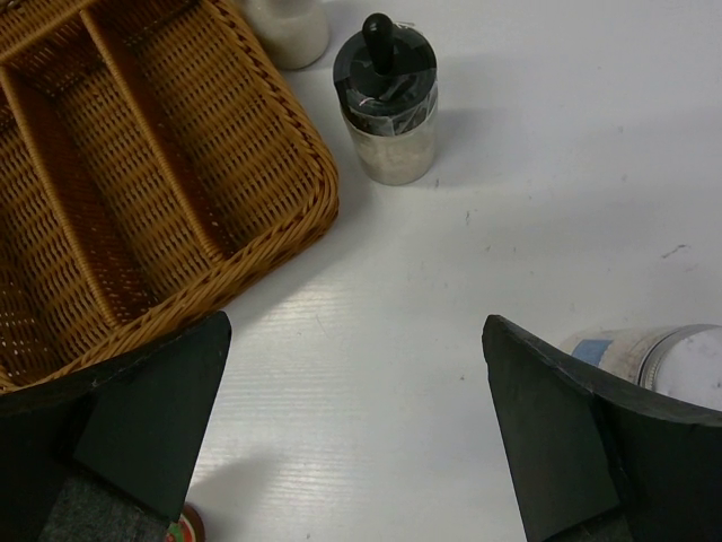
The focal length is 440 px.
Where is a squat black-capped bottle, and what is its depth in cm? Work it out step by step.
Pixel: (386, 102)
Opposite edges: (339, 99), (437, 99)
Span in the image = 437 - 339 = 98 px
Actual span ≈ 5.8 cm
Distance from the camera = focal length * actual span / span in the image = 440 * 5.8 / 98 = 26.0 cm
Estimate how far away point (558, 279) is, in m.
0.33
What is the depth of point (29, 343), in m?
0.35
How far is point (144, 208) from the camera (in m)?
0.37
